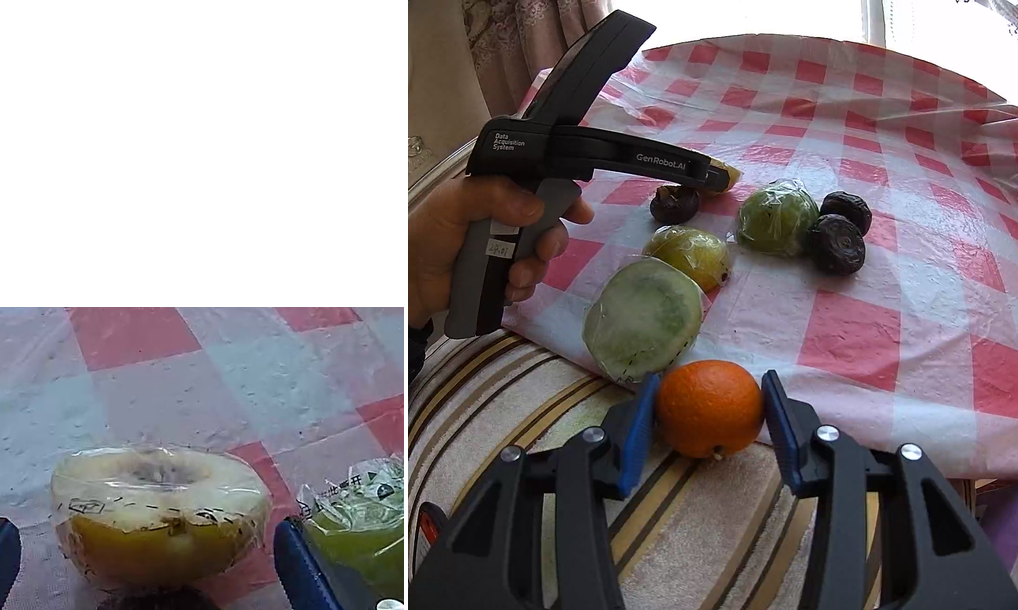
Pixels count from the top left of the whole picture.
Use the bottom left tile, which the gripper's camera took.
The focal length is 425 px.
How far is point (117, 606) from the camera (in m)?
0.110
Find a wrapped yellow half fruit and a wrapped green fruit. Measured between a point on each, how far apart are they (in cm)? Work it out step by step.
Wrapped yellow half fruit: pixel (160, 515), depth ~ 9.5 cm
Wrapped green fruit: pixel (387, 539), depth ~ 11.4 cm
Offset in the image plane ~ 7.4 cm
Depth offset = 11.4 - 9.5 = 1.9 cm
Distance = sqrt(offset in the image plane**2 + depth offset**2) = sqrt(7.4**2 + 1.9**2) = 7.6 cm
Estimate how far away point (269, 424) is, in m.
0.178
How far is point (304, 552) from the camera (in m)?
0.096
